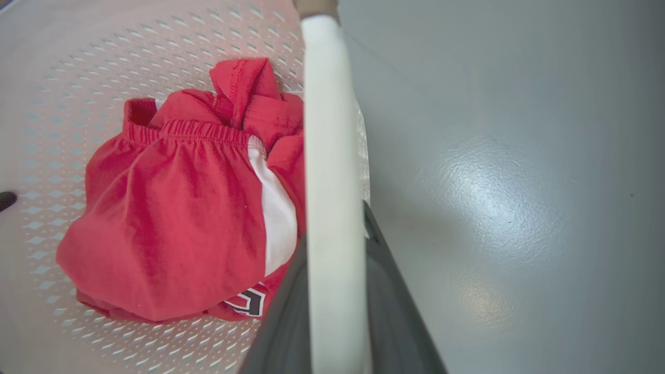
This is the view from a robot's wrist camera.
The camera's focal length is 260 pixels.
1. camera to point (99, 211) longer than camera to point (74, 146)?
No
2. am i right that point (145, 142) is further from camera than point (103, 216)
Yes
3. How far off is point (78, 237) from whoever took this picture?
About 16.2 centimetres.
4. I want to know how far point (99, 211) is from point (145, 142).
Estimated: 5.7 centimetres.
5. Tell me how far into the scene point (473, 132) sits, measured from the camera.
Its depth is about 18.8 centimetres.
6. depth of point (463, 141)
The depth is 18.9 centimetres.
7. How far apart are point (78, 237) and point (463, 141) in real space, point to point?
About 27.9 centimetres apart.
